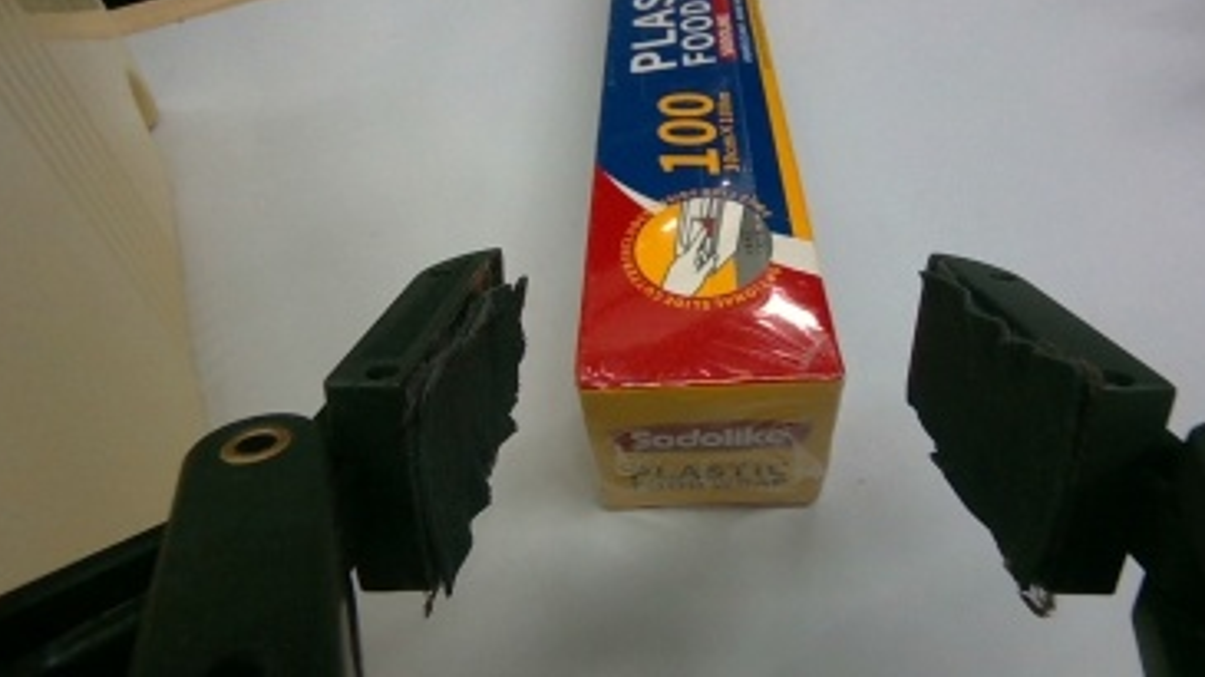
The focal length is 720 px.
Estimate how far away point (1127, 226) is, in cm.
23.2
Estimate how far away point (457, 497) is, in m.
0.082
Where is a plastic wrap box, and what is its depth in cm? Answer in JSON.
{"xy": [708, 338], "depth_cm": 14.4}
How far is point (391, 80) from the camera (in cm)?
32.3
